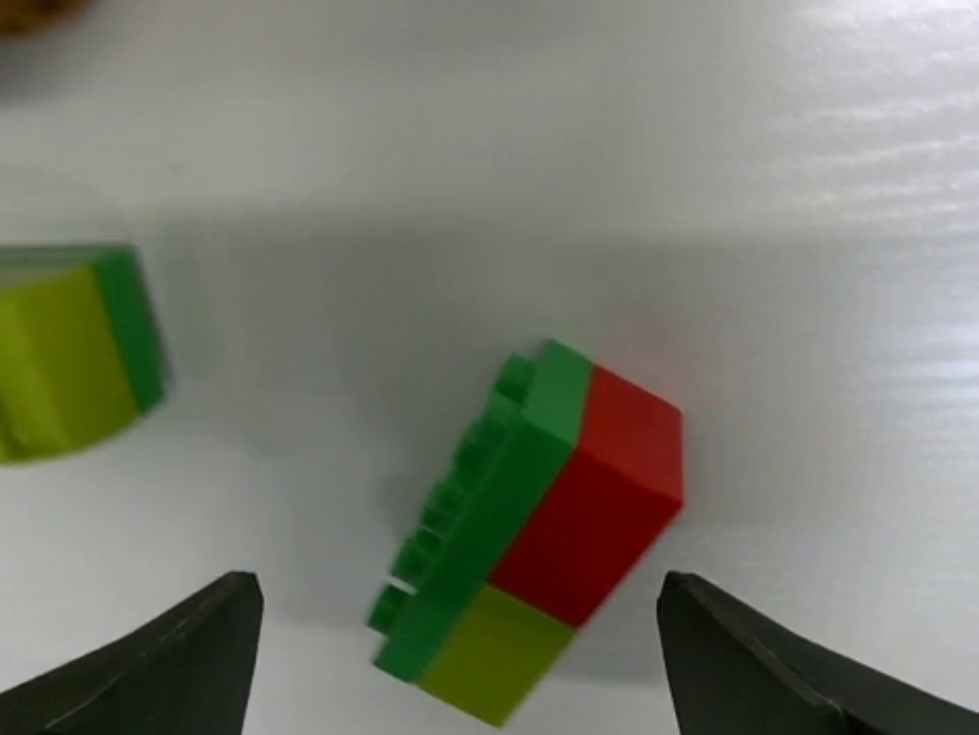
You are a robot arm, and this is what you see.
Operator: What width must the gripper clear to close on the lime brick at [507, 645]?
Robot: 1.8 cm
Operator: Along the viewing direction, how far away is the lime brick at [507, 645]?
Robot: 14.1 cm
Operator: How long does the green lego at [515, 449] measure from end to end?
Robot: 6.6 cm
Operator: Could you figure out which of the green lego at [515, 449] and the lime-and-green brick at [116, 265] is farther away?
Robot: The lime-and-green brick
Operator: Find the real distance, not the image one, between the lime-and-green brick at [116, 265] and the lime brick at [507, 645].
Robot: 9.9 cm
